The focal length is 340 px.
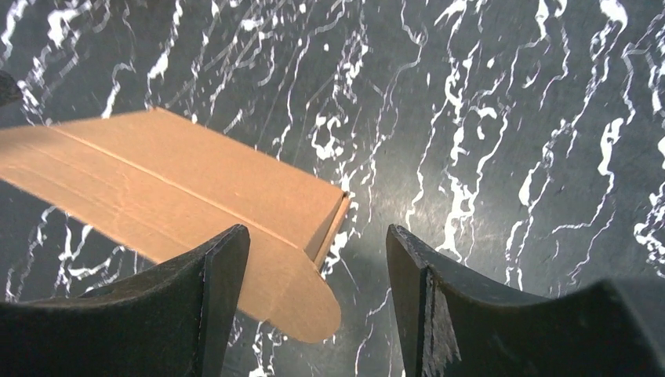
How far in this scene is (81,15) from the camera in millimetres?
355

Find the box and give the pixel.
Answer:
(181, 188)

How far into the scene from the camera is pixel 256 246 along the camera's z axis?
0.545 feet

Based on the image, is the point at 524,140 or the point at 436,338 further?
the point at 524,140

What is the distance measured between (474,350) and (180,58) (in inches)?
14.53

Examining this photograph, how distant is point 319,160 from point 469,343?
0.863ft

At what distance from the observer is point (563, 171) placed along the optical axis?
0.979ft

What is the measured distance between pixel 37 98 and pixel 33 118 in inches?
0.83

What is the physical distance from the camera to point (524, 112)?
1.007ft

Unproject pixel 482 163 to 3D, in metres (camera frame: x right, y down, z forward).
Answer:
(0.134, -0.025, 0.305)

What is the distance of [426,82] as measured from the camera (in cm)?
31.7

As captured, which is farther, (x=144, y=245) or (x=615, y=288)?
(x=144, y=245)

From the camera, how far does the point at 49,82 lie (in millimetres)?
349

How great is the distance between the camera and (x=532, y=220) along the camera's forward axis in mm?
296

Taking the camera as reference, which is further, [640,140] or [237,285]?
[640,140]

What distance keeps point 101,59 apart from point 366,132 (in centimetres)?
28.4

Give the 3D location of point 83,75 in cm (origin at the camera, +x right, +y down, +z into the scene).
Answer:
(-25.7, -12.0, 34.7)

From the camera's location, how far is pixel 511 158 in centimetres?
30.3
